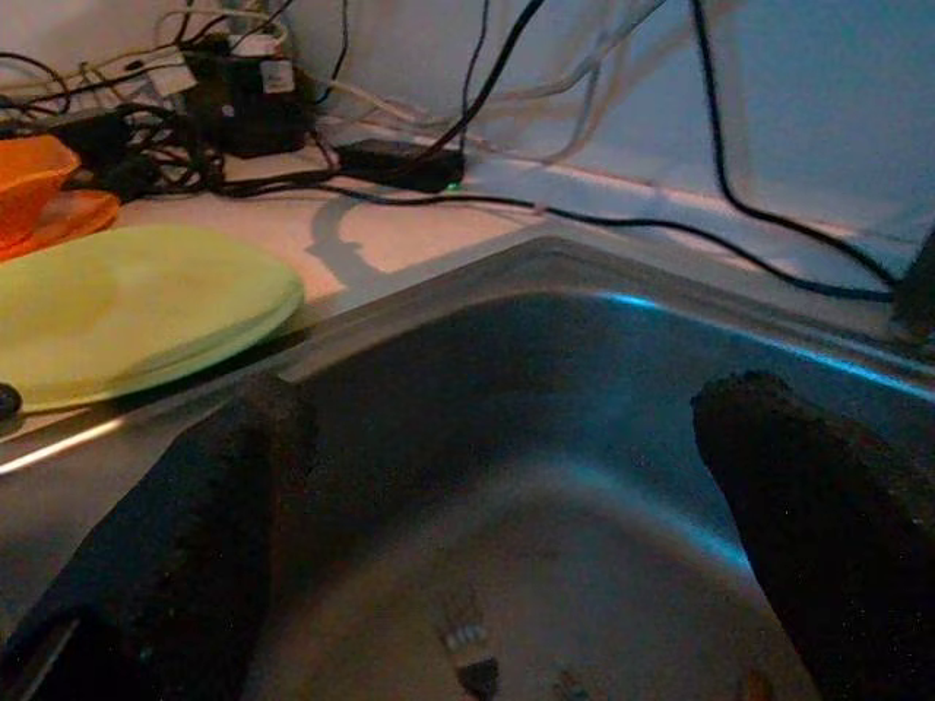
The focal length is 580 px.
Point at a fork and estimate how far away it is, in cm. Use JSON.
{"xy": [462, 636], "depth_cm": 37.4}
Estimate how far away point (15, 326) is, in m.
0.352
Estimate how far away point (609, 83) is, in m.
0.460
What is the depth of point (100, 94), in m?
0.744
